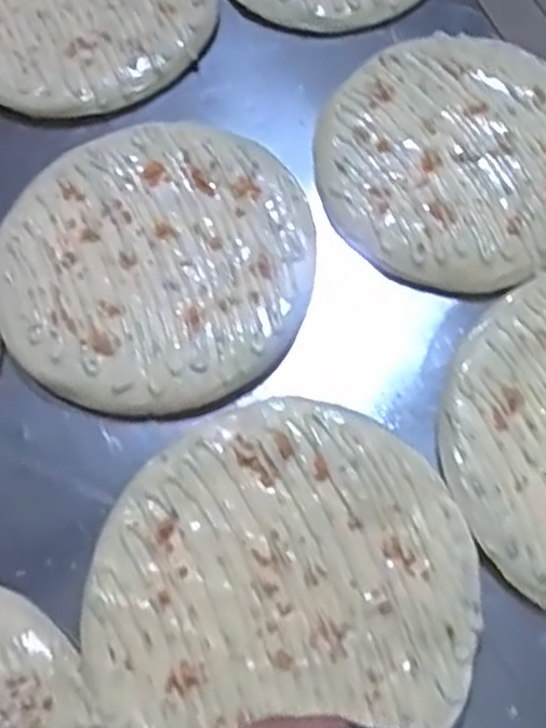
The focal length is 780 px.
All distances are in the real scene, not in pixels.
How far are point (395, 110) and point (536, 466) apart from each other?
0.25 meters

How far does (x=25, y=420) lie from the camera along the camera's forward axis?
50.0 cm

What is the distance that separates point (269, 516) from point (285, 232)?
0.575 ft

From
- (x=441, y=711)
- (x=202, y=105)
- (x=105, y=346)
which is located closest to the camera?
(x=441, y=711)

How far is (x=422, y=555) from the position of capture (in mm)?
430

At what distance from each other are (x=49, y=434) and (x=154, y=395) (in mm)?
74

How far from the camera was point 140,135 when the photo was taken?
0.53m

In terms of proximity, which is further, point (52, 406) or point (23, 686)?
point (52, 406)

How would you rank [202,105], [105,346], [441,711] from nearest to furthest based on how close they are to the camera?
1. [441,711]
2. [105,346]
3. [202,105]

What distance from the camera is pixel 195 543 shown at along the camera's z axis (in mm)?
445

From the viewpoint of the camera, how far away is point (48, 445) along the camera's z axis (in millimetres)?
501

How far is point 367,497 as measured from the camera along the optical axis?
0.44 meters

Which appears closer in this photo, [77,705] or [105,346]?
[77,705]

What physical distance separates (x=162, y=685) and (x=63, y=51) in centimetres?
41.5

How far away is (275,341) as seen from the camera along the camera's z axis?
482 mm

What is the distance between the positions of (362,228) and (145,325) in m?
0.15

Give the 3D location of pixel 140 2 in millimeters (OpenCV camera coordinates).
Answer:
(-103, -277, 573)

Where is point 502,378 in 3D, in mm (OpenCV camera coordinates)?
(137, 8, 462)

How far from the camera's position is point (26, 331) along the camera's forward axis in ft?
1.62

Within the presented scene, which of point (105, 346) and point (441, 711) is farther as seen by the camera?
point (105, 346)

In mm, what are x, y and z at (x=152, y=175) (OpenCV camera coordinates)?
(-81, -129, 527)

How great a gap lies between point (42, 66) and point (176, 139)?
121 millimetres

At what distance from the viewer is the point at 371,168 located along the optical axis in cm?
51.3
